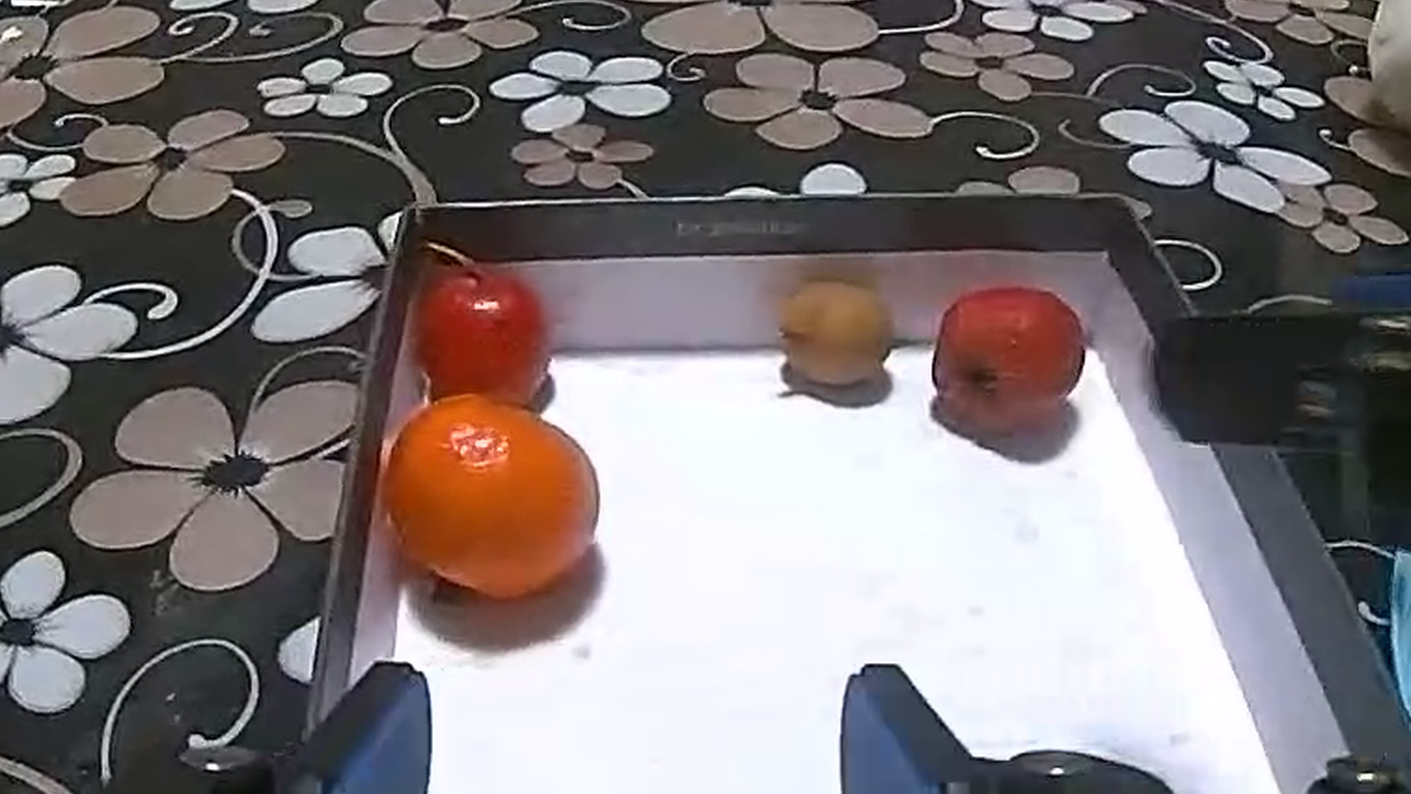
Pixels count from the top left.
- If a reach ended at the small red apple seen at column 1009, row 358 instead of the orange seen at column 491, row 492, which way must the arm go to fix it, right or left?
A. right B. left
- B
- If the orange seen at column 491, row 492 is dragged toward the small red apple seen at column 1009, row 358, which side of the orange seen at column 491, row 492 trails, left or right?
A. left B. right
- A
